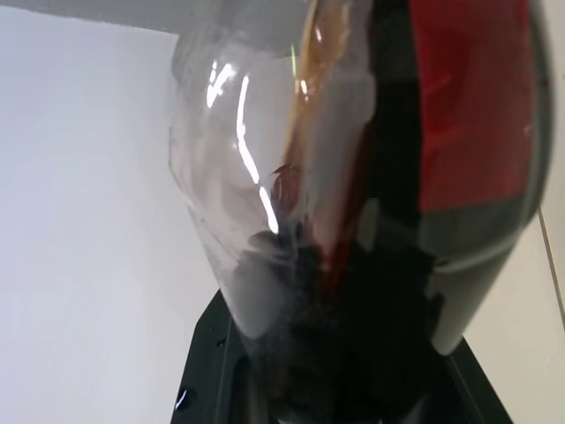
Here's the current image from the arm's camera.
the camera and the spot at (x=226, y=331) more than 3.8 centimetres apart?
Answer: yes
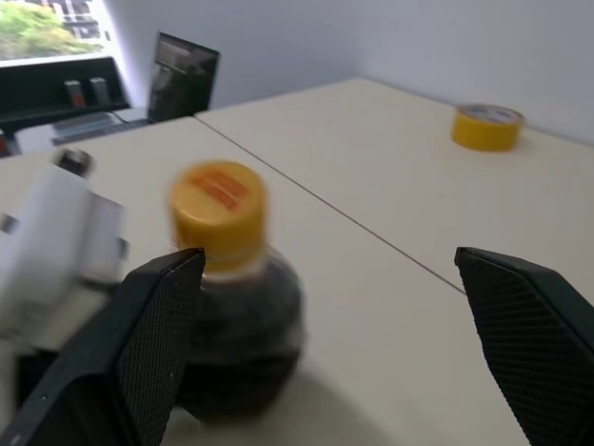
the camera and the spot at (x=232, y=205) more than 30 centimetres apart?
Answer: no
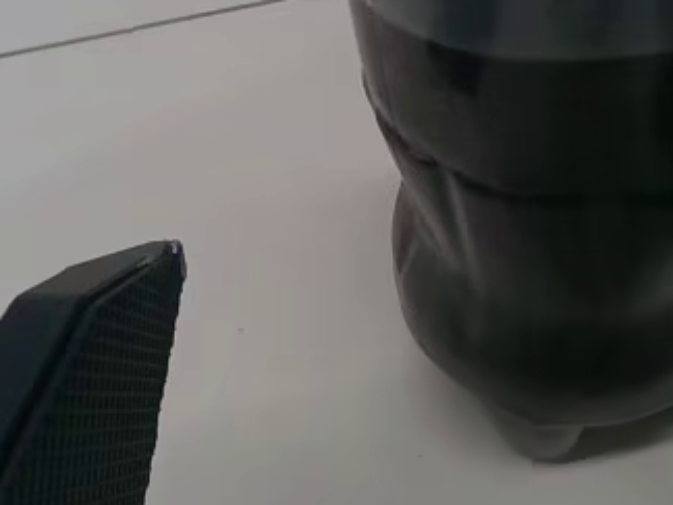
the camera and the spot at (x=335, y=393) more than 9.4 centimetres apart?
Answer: yes
